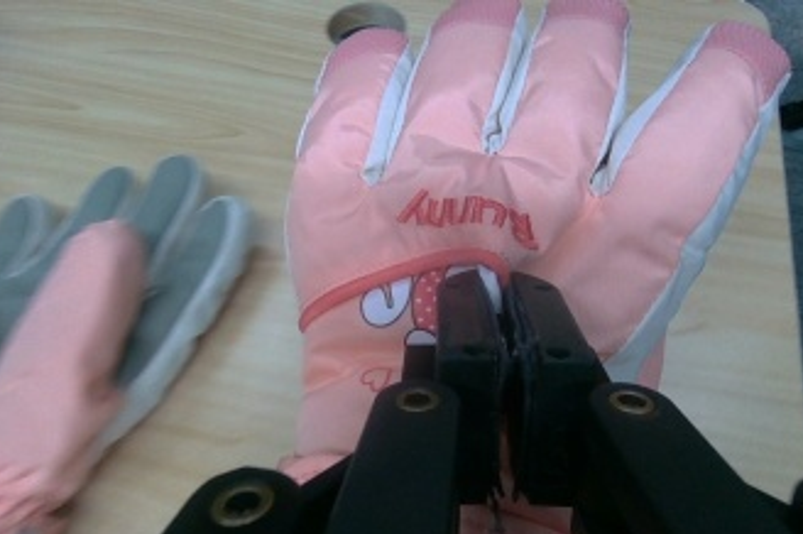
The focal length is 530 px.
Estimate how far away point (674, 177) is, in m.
0.119
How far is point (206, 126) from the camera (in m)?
0.296
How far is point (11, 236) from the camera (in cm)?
24.5
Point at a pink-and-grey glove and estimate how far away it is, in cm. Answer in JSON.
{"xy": [473, 162], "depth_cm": 11.8}
